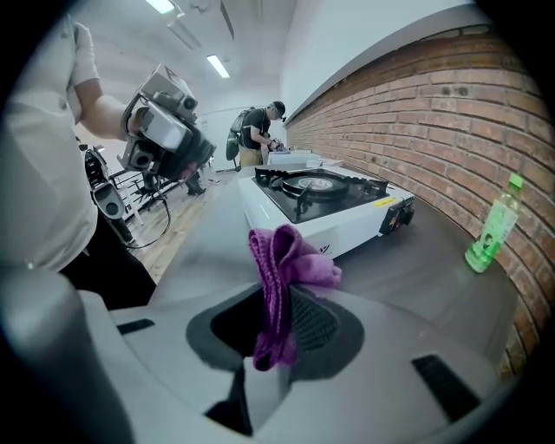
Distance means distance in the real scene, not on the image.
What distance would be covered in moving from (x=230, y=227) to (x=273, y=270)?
207 mm

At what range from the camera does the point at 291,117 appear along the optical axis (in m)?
2.372

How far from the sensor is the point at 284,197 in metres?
0.202

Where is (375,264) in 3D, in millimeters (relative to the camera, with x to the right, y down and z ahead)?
(160, 71, 175)

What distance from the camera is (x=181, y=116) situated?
0.437 feet

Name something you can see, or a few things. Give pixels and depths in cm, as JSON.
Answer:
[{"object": "stove", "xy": [325, 195], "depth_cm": 19.3}, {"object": "cloth", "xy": [286, 261], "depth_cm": 10.0}, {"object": "person", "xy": [258, 131], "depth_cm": 152.6}]

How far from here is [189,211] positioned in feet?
6.794

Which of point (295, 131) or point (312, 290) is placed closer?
point (312, 290)

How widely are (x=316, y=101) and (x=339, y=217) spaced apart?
1.887 metres

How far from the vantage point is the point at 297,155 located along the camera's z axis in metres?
1.474

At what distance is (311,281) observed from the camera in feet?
0.334

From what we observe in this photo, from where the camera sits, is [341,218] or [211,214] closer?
[341,218]

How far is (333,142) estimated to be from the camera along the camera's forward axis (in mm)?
1085

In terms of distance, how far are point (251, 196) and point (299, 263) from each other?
6.00 inches

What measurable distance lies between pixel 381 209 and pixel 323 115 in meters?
1.576

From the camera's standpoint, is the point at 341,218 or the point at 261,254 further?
the point at 341,218

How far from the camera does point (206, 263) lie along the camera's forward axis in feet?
0.638

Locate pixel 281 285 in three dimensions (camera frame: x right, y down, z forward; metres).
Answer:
(0.004, 0.050, 0.092)
